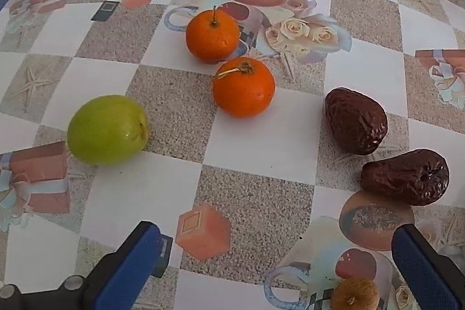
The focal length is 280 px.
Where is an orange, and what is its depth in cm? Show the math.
Location: (243, 86)
Edges: (217, 72), (270, 102)
Span in the image = √((270 - 217)² + (102 - 72)²) = 61 px
Actual span ≈ 3.4 cm
Distance from the camera = focal length · actual span / span in the image = 280 · 3.4 / 61 = 15.6 cm
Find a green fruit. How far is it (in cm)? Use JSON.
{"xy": [110, 128], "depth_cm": 12.5}
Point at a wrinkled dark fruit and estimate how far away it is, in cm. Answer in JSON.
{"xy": [414, 178], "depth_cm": 14.2}
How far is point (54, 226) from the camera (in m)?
0.129
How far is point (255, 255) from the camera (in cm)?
14.2
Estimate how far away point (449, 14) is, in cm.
24.1
